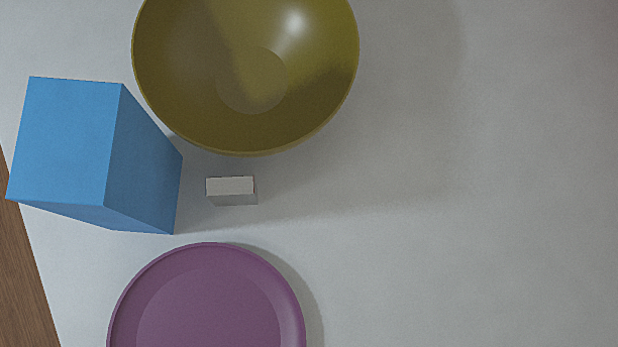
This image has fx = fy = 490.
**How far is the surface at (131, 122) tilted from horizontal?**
90°

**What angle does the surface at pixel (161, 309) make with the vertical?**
90°

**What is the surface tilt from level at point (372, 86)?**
0°

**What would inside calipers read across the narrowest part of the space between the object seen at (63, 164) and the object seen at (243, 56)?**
0.3 inches

